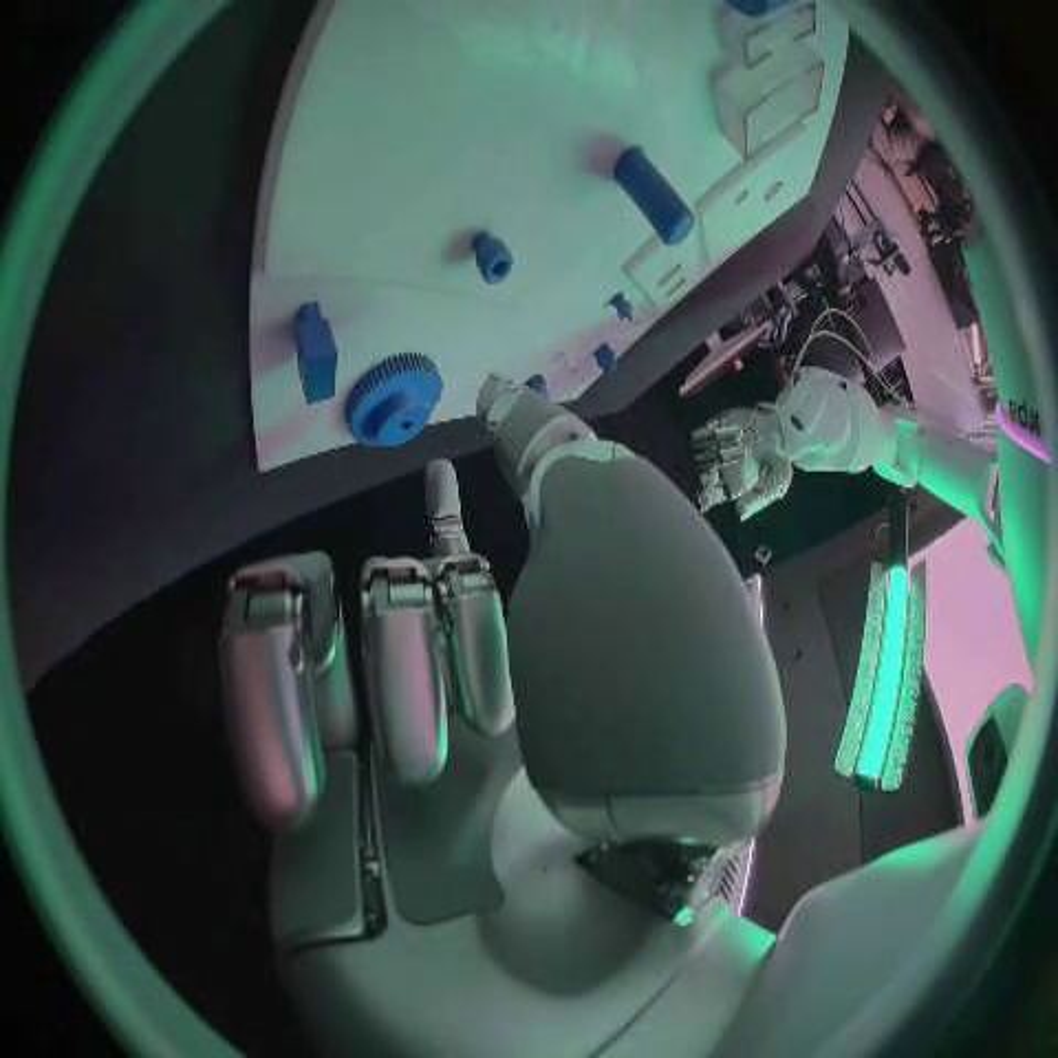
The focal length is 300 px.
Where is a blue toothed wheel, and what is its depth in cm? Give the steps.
Location: (395, 397)
Opposite edges: (351, 427), (440, 374)
Apparent span = sqrt((440 - 351)^2 + (427 - 374)^2) = 104 px
Actual span ≈ 5.6 cm
Depth = focal length * actual span / apparent span = 300 * 5.6 / 104 = 16.2 cm
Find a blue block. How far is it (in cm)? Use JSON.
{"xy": [318, 353], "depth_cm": 8.3}
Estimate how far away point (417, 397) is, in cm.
15.7
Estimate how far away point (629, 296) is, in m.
0.228
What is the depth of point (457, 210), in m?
0.080
